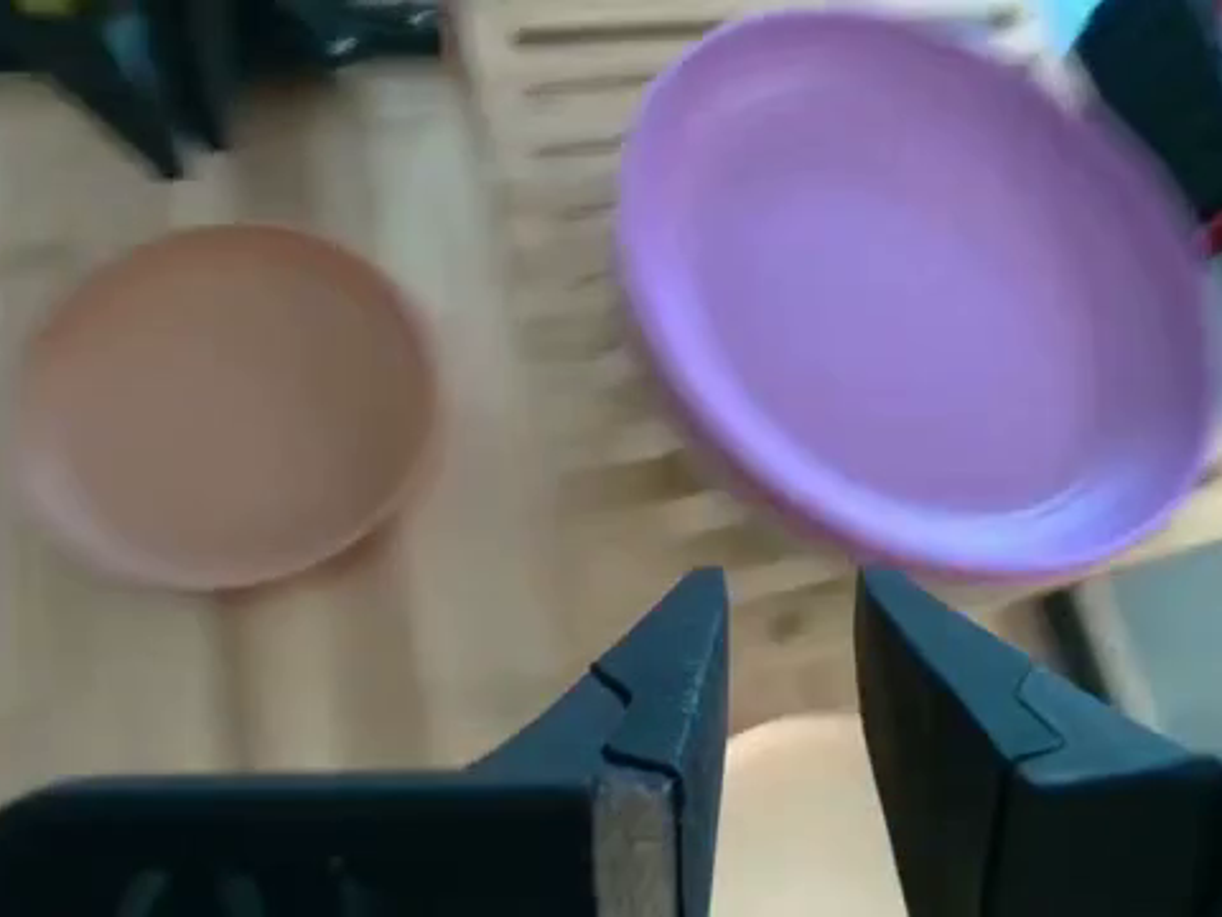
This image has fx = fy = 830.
Query: If the left half of the photo were blacked out, could you still see the purple plate at pixel (x=915, y=263)?
Options: yes | no
Result: yes
Query: If you stood in front of the camera looking at it, would the pale peach plate at pixel (x=230, y=385) be on your left?
Options: yes | no
Result: no
Query: Would a gripper entering from the right border of the photo reach the purple plate at pixel (x=915, y=263) sooner than one entering from the left border?
Options: no | yes
Result: yes
